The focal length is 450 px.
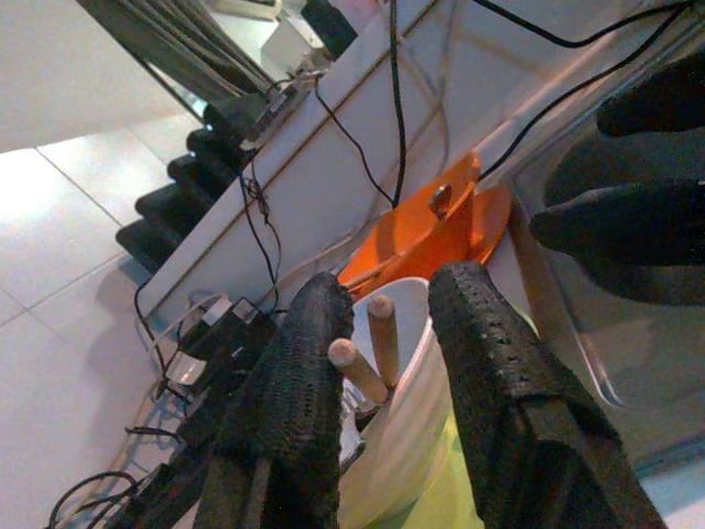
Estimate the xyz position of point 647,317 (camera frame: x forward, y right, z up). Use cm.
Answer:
(20.3, 13.5, -2.5)

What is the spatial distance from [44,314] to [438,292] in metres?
0.82

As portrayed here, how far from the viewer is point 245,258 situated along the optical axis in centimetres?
73.5

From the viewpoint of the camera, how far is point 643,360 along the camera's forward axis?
185mm

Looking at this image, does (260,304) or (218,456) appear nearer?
(218,456)

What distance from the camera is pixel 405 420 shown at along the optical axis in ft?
0.60

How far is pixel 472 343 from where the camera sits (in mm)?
73

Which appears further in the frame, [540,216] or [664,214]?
[540,216]

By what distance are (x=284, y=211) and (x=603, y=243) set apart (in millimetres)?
552

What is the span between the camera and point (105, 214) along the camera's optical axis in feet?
3.03

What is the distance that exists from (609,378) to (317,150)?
0.50 meters

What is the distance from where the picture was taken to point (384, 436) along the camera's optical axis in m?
0.18

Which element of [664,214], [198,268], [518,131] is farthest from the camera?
[198,268]

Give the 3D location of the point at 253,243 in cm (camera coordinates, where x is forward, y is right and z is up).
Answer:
(71.4, -16.5, 3.3)

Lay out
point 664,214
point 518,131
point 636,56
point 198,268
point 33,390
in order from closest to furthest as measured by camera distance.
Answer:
point 664,214 → point 636,56 → point 518,131 → point 33,390 → point 198,268

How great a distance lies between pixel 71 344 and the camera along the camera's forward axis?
2.354ft

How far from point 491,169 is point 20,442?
728mm

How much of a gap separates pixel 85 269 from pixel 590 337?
2.831 ft

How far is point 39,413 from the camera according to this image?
62.7 centimetres

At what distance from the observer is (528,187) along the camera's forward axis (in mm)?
450

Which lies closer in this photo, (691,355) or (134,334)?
(691,355)

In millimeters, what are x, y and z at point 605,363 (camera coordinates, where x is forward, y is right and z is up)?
(199, 114, -46)

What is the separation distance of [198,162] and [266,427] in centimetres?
75.4
